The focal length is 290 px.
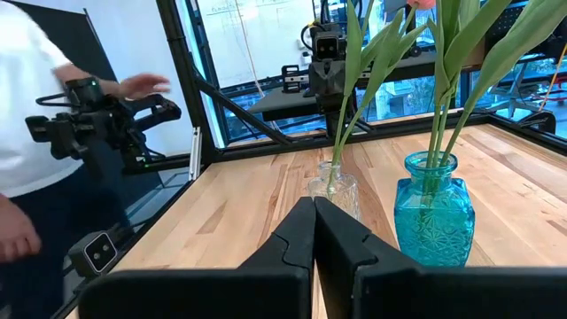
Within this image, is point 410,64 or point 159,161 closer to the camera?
point 159,161

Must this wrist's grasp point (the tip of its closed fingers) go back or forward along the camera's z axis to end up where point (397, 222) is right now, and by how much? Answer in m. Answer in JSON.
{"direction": "forward", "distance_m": 0.170}

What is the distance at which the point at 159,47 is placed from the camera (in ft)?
9.574

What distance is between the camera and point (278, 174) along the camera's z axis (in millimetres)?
648

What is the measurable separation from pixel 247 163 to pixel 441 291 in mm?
730

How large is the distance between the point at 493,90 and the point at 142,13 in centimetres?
374.6

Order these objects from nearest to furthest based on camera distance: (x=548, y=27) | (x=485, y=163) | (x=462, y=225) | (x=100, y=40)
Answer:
(x=548, y=27) → (x=462, y=225) → (x=485, y=163) → (x=100, y=40)

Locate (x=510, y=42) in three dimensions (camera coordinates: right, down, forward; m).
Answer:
(0.138, -0.073, 0.178)

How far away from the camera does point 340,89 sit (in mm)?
555

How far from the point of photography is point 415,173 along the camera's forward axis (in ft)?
0.878

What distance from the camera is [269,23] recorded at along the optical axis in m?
3.009

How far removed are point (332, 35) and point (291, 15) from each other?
9.066 feet

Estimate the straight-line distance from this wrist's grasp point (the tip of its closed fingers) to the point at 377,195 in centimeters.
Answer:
39.8

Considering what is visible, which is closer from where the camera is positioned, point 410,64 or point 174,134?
point 410,64

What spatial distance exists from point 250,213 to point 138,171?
1.686 ft

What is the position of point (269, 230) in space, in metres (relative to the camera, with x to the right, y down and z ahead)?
(-0.029, 0.108, 0.437)

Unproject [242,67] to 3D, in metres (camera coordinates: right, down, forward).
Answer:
(-0.505, -0.997, 3.114)

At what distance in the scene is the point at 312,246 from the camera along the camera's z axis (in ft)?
0.229

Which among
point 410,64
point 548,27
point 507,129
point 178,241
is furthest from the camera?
point 410,64

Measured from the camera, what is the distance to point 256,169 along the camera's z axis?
69.8 cm

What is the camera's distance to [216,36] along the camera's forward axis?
9.807ft

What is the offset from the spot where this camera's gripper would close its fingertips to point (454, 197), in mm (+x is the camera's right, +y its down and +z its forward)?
(136, 15, 144)

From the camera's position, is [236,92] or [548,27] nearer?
[548,27]

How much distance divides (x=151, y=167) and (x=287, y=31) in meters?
2.634

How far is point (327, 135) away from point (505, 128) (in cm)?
40.8

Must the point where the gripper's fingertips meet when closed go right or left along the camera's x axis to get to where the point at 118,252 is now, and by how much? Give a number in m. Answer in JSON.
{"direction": "left", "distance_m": 0.274}

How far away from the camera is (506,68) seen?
7.29 inches
